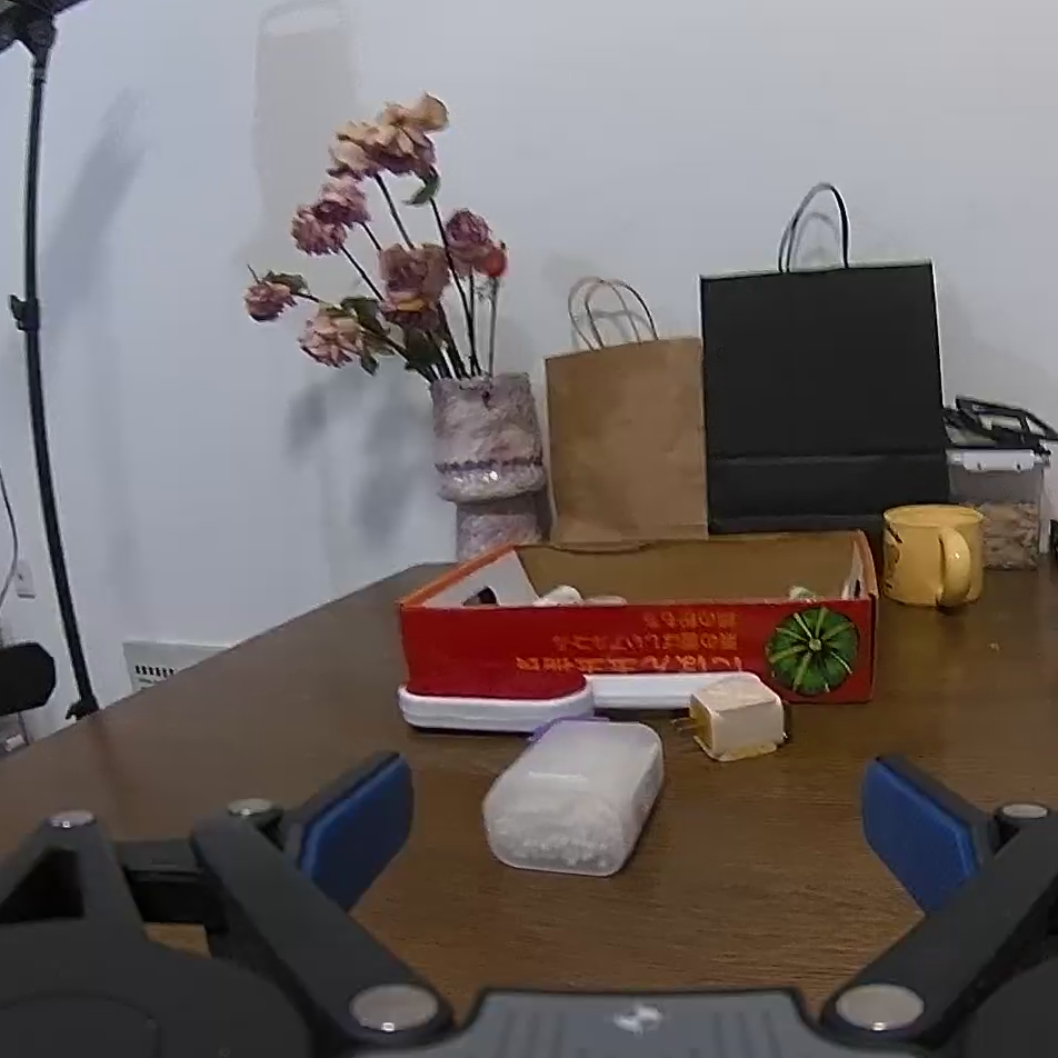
the depth move for the yellow mug to reach the frosted white case @ x=576, y=799, relative to the camera, is closer
Horizontal move in the image needed to bring the frosted white case @ x=576, y=799 to the cream plug adapter: right.
In the image, the cream plug adapter is, relative to the yellow mug, on the left.
If the robot picked up the yellow mug, it would carry it to the red cardboard box @ x=640, y=647 by moving it to the left in the frame.
Pushing the cream plug adapter to the yellow mug moves it, in depth from the camera, farther
